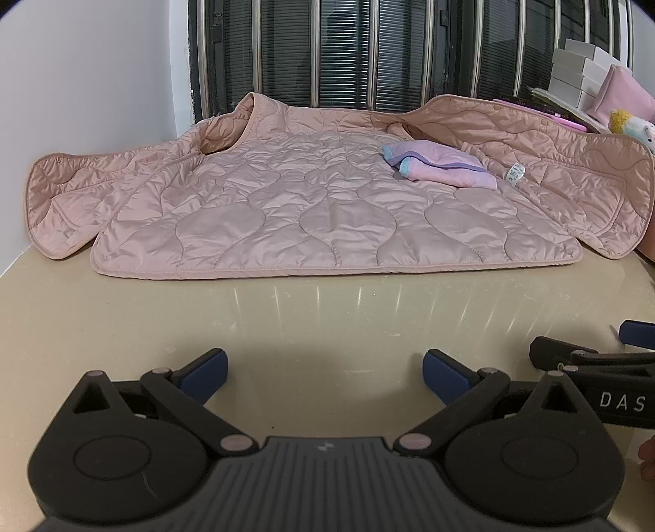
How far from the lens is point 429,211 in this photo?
0.297 metres

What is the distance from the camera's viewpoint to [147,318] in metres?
0.182

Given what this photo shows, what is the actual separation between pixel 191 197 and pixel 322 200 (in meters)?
0.145

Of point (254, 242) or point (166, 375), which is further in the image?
point (254, 242)

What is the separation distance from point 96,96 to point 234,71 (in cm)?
36.9

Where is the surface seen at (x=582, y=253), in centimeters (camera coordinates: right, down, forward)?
(27.2, -2.8, 24.2)

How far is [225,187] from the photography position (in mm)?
332

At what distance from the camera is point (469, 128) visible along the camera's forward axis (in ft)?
1.660

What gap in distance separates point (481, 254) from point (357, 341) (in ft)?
0.459

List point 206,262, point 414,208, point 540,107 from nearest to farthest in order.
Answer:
1. point 206,262
2. point 414,208
3. point 540,107

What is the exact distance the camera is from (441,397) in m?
0.121

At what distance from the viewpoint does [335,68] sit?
2.012 ft

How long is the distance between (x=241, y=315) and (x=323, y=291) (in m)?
0.057

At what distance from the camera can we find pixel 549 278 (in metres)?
0.223

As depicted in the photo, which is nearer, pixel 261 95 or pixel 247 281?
pixel 247 281

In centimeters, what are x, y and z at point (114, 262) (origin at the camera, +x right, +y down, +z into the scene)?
(-18.8, -1.5, 22.3)

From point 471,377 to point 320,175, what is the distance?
32.5 centimetres

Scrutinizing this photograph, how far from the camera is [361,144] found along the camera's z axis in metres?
0.515

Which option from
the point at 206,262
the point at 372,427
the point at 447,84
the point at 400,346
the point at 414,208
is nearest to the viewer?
the point at 372,427

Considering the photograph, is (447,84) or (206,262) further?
(447,84)

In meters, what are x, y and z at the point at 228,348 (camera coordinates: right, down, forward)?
(-0.056, 0.040, 0.166)

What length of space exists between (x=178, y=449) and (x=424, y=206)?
1.018ft

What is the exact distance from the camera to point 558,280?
0.219 m
